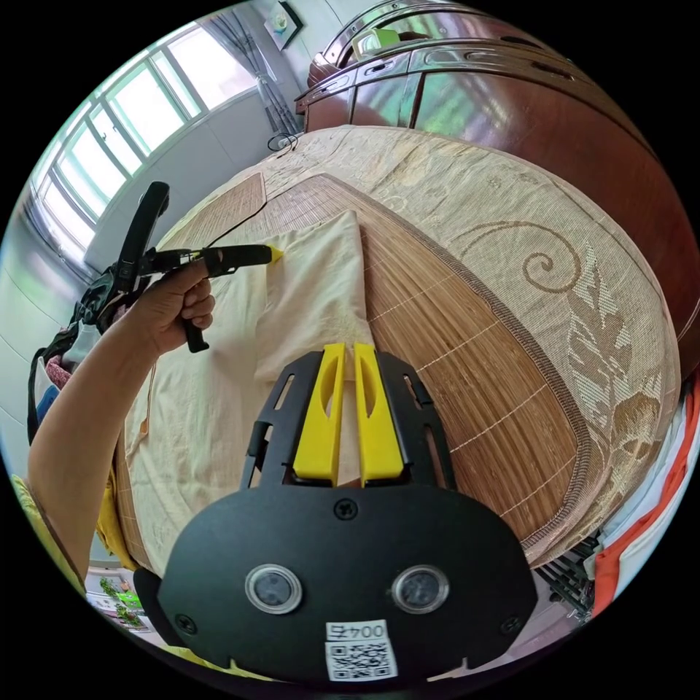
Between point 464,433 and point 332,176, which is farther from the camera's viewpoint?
point 332,176

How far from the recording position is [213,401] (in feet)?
0.804

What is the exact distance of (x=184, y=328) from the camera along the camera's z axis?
8.98 inches

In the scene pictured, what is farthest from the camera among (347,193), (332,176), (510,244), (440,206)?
(332,176)

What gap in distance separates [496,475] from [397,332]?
6.78 inches

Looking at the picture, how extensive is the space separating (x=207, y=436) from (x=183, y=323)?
6.25 inches

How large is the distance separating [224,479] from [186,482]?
0.098 m

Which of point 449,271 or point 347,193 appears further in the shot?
point 347,193

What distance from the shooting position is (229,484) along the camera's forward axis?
184mm

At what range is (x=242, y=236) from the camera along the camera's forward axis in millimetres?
453

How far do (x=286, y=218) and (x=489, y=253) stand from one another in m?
0.440

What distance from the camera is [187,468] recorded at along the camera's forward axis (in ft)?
0.700

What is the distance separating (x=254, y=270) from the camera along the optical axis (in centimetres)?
35.8

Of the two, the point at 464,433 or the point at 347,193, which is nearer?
the point at 464,433

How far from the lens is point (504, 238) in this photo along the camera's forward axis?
0.624 feet

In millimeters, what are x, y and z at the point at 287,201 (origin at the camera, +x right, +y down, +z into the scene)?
(-173, -427, 465)

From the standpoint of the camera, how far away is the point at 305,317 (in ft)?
0.820

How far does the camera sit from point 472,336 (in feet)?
0.606

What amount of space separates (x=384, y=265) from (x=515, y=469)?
276 millimetres

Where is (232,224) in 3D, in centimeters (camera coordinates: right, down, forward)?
(-38.2, -42.2, 52.1)

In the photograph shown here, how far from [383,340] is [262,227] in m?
0.458

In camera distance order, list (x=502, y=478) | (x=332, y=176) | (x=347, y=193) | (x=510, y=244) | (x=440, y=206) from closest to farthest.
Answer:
(x=502, y=478) < (x=510, y=244) < (x=440, y=206) < (x=347, y=193) < (x=332, y=176)

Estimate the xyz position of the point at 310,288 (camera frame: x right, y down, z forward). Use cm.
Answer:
(-5.3, -8.9, 26.8)
